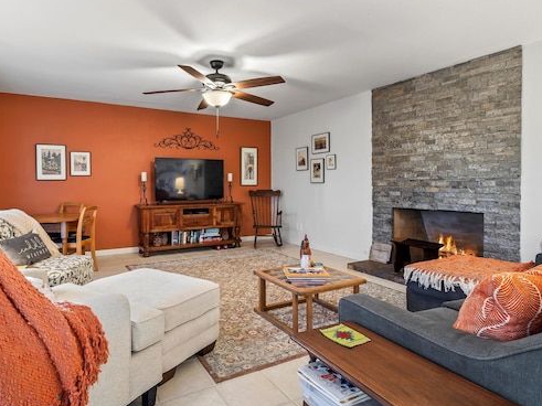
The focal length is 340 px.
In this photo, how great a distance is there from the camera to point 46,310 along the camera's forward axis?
3.72 ft

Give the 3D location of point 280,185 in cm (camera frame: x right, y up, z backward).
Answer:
(18, 35, -685)

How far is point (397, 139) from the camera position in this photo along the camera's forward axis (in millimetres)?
4609

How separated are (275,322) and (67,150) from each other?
167 inches

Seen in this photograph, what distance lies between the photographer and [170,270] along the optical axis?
14.4 feet

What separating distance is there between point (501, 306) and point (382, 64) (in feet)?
10.6

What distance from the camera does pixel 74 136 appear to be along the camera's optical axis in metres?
5.03

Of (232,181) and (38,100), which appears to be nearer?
(38,100)

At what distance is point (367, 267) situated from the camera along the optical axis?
4.49 metres

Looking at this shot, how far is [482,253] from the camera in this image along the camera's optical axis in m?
3.94

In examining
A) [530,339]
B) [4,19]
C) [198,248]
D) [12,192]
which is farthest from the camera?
[198,248]

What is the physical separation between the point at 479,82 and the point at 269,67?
221 cm

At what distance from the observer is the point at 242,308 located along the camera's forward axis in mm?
3116

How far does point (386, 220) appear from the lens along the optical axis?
479cm

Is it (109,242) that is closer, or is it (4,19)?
(4,19)

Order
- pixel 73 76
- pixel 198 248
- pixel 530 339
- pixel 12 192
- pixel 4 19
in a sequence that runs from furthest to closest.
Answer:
pixel 198 248, pixel 12 192, pixel 73 76, pixel 4 19, pixel 530 339

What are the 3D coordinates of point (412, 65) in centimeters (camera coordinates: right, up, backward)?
(157, 154, -393)

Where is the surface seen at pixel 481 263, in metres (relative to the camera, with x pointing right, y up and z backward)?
(1.72, -0.49, -2.98)

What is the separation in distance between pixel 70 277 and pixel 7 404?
1.97m

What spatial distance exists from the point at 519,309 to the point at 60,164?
5557 millimetres

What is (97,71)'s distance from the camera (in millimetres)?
3750

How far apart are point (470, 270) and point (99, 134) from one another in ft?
17.0

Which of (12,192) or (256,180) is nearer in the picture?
(12,192)
